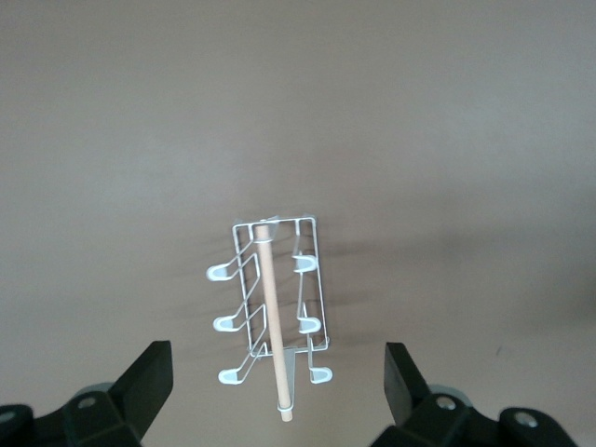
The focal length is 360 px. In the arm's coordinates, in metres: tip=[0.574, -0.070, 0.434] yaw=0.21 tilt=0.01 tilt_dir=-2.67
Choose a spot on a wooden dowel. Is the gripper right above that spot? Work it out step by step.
Wooden dowel: pixel (262, 230)
Spot straight below the gripper: (295, 257)
Offset right in the picture ≈ -0.038 m
Offset up in the picture ≈ 0.036 m
Picture right, in the arm's axes = (cos(yaw), sin(yaw)) = (cos(0.21), sin(0.21)) = (0.978, 0.208)
Picture up, in the arm's axes = (-sin(yaw), cos(yaw)) = (-0.208, 0.978)
Move = offset right × picture right + offset up × picture up = -0.038 × (0.978, 0.208) + 0.036 × (-0.208, 0.978) = (-0.045, 0.027) m
Target = tip + move = (0.574, -0.070) + (-0.045, 0.027) = (0.529, -0.043) m
Distance to move = √((-0.045)² + 0.027²) = 0.052 m
Lined up (within 0.02 m)? 0.052 ≥ 0.02, so no
